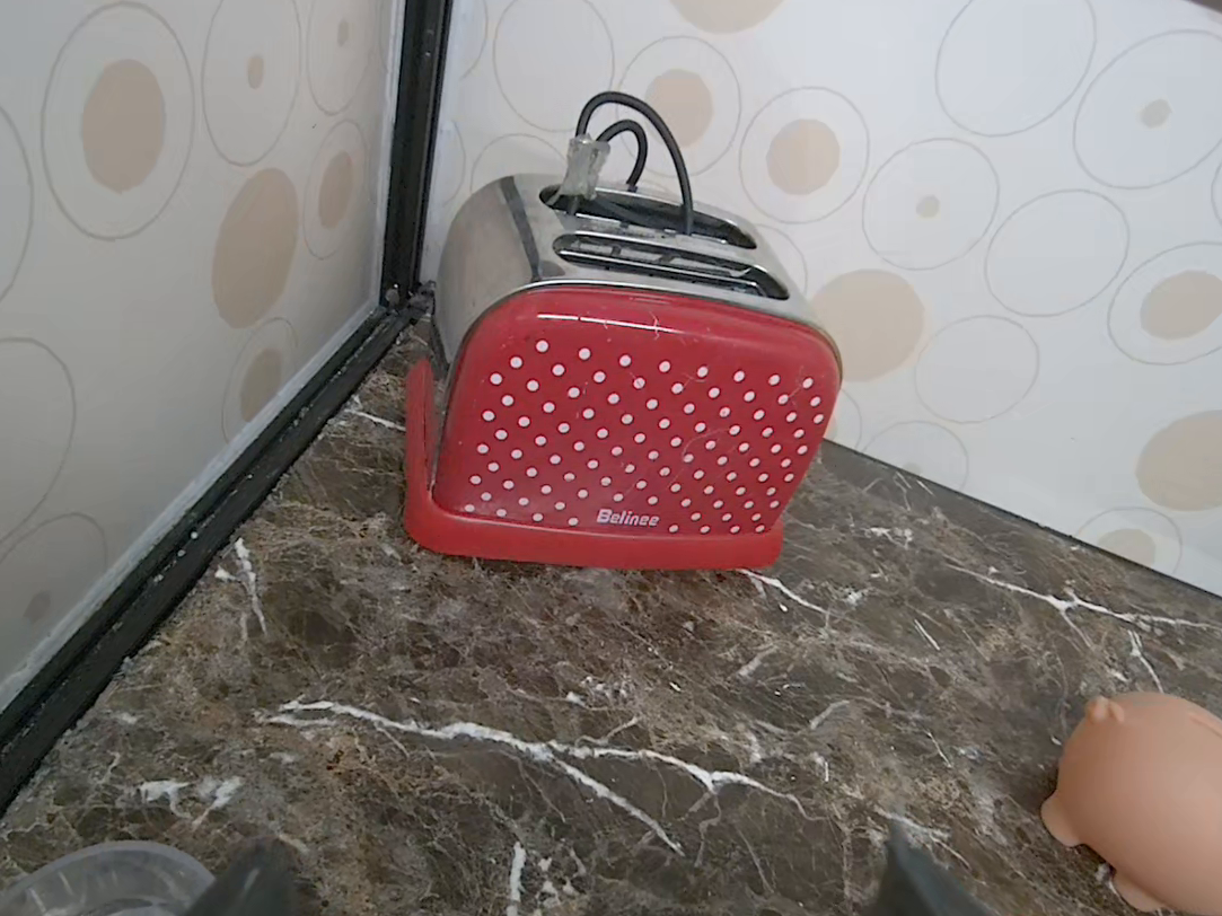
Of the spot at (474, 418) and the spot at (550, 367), the spot at (474, 418) is lower.
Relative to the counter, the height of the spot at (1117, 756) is 71 millimetres.
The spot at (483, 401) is 126 millimetres above the counter.
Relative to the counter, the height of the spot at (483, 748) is 0 millimetres.
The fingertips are 292 millimetres off the counter.
